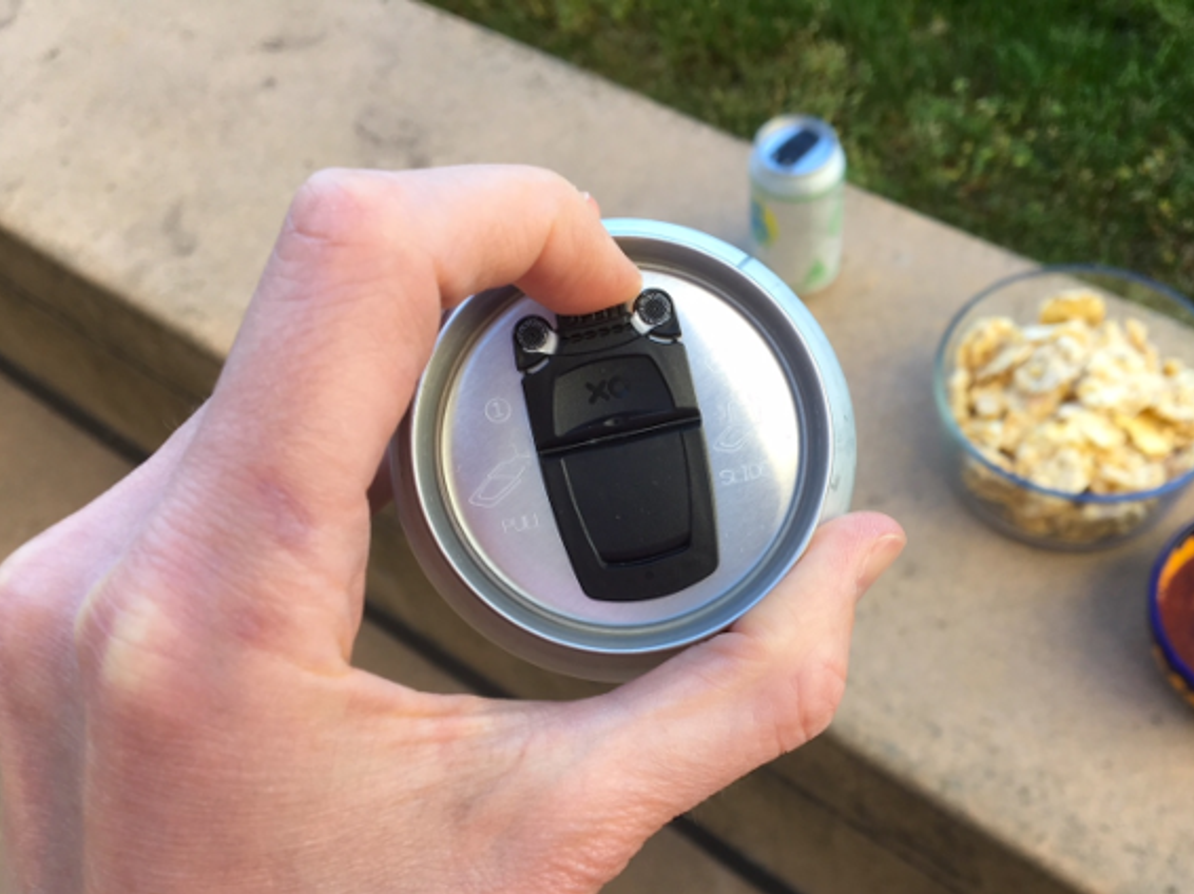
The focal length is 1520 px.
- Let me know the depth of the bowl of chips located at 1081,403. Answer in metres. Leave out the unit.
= 0.881
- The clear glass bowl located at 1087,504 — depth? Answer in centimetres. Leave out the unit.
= 86.1
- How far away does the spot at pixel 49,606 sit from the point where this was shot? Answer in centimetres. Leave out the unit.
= 60.6
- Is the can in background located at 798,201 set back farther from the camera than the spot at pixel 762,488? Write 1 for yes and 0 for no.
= 1
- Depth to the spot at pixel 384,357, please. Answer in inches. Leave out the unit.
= 22.3
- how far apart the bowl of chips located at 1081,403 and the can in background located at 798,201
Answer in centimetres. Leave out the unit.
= 21.3
